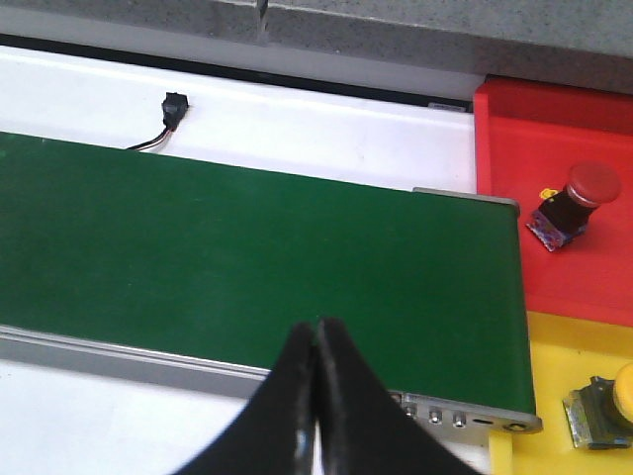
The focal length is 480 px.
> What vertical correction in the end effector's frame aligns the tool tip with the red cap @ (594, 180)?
0.023 m down
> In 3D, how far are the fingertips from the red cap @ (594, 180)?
0.323 m
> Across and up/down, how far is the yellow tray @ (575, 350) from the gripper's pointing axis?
0.194 m to the right; 0.145 m down
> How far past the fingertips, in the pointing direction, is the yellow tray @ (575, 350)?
0.209 m
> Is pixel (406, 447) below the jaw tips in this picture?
yes
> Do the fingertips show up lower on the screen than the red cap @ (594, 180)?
yes
